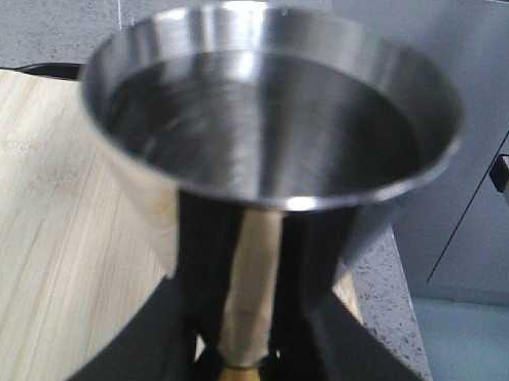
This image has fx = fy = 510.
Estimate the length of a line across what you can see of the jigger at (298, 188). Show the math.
Real size ≈ 4.2 cm
Edge pixels: (146, 235), (458, 139)
Apparent size = √((458 − 146)² + (235 − 139)²) = 326 px
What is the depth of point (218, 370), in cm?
7.0
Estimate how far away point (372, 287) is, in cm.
23.2
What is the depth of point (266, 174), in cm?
9.0
